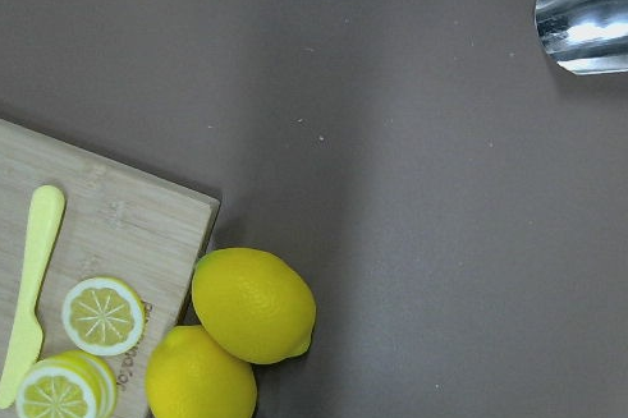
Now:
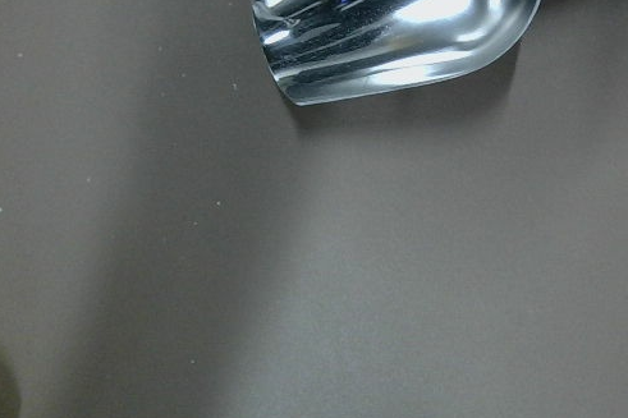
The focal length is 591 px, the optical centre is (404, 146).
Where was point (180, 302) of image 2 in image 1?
[453, 217]
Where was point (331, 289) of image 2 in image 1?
[570, 217]
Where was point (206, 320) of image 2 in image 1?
[472, 232]
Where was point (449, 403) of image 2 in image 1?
out of view
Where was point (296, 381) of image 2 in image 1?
[535, 283]
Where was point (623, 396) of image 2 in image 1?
out of view
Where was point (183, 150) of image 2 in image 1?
[466, 102]
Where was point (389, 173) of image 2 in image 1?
[625, 131]
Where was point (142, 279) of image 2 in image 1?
[426, 198]
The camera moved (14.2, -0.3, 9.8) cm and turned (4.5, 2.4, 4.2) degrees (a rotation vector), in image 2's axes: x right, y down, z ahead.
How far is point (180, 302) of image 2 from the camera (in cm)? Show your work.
Same point in image 1: (453, 217)
Lens distortion: small
Without the rotation = (453, 217) rotated by (-4.5, -2.4, -4.2) degrees = (435, 261)
Parallax in x = 435 - 180 = 255 px
Pixels from centre = 435 - 404 = 31 px
Depth = (focal length × move right - pixels from centre × move ahead) / parallax = (591 × 14.2 - 31 × 9.8) / 255 = (8392.2 - 303.8) / 255 = 8088.4 / 255 = 31.7 cm
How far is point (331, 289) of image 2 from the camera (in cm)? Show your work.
Same point in image 1: (570, 217)
Lens distortion: small
Without the rotation = (570, 217) rotated by (-4.5, -2.4, -4.2) degrees = (552, 252)
Parallax in x = 552 - 331 = 221 px
Pixels from centre = 552 - 404 = 148 px
Depth = (focal length × move right - pixels from centre × move ahead) / parallax = (591 × 14.2 - 148 × 9.8) / 221 = (8392.2 - 1450.4) / 221 = 6941.8 / 221 = 31.4 cm
